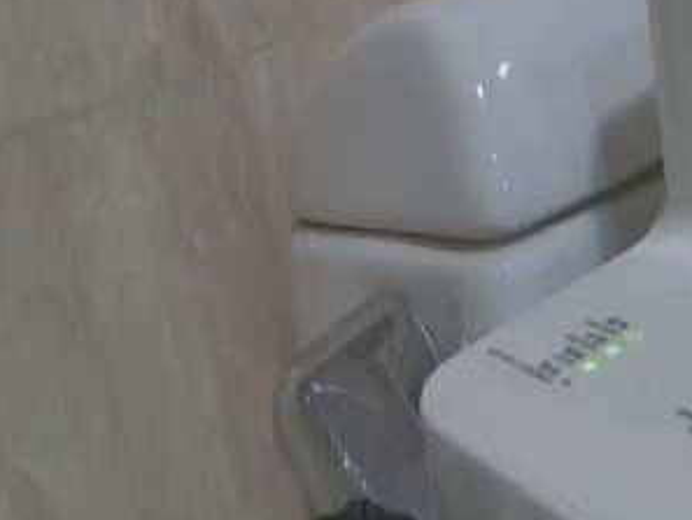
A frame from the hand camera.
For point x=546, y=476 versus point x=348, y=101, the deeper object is point x=348, y=101.
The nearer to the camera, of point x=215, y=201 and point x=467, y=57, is point x=467, y=57.
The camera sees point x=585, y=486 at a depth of 14.7 centimetres.
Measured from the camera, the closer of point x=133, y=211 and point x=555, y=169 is point x=555, y=169.
